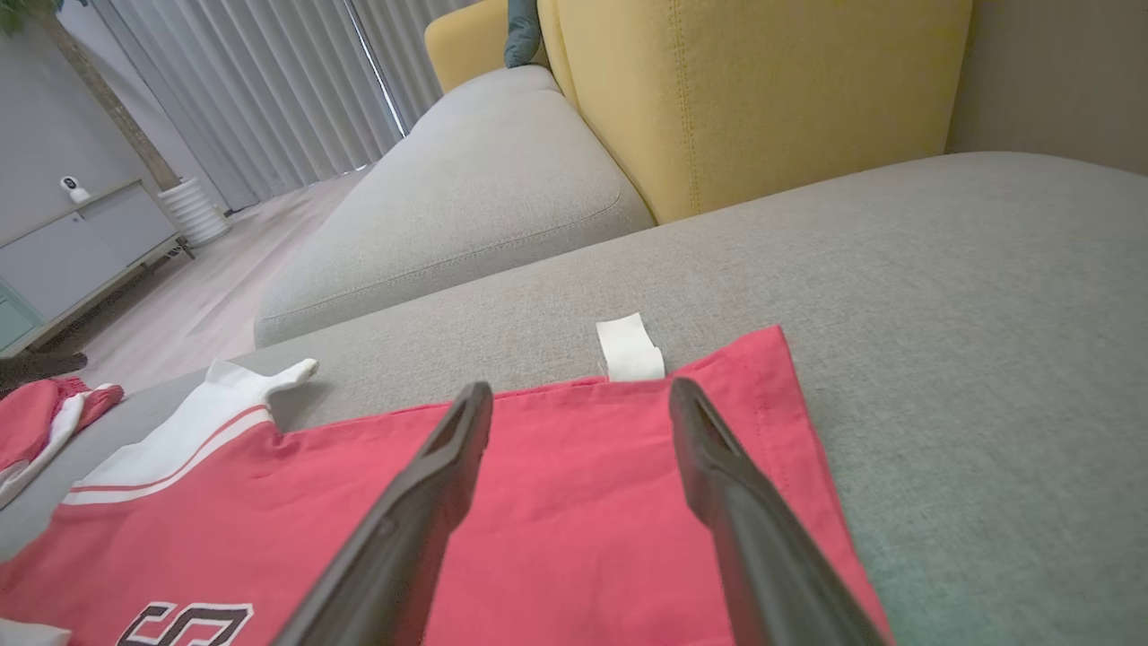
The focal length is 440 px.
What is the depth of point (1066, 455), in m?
0.139
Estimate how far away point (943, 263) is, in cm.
22.8
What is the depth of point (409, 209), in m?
0.633
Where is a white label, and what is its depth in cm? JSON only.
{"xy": [631, 350], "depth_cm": 22.4}
